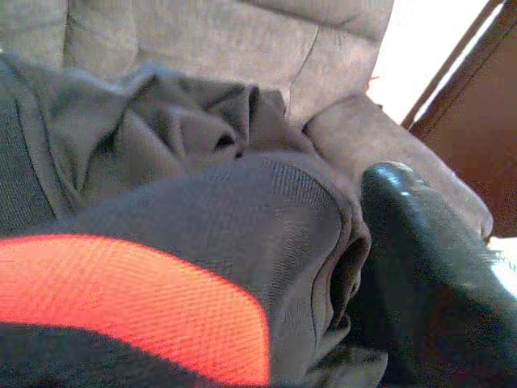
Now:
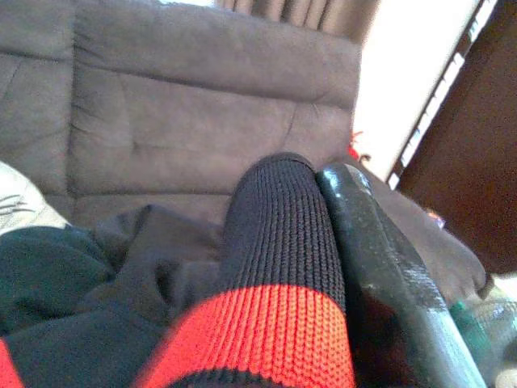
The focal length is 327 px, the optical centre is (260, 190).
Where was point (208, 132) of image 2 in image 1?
[221, 45]
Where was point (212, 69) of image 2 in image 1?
out of view
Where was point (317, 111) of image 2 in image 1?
[342, 38]
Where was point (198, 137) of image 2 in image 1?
[210, 50]
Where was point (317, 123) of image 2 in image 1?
[340, 52]
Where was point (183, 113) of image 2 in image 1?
[196, 20]
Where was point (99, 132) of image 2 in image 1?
[101, 30]
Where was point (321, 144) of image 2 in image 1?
[340, 76]
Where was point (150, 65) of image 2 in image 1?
out of view
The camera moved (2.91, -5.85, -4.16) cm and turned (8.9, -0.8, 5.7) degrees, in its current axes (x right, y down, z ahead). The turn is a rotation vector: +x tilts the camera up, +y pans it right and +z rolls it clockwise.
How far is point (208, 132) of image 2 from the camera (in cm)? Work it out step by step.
Same point in image 1: (221, 45)
Lens distortion: small
Without the rotation = (221, 45) rotated by (-8.9, 0.8, -5.7) degrees = (217, 106)
Parallax in y = 106 - 132 = -26 px
Pixels from centre = 106 - 190 = -84 px
Depth = (focal length · move down - pixels from centre · move ahead) / parallax = (327 · (-5.85) - (-84) · (-4.16)) / (-26) = (-1912.95 - 349.44) / (-26) = -2262.39 / (-26) = 87.0 cm
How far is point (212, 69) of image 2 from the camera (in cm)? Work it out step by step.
Same point in image 1: out of view, so can't triangulate
Depth by eye ≈ 87.6 cm
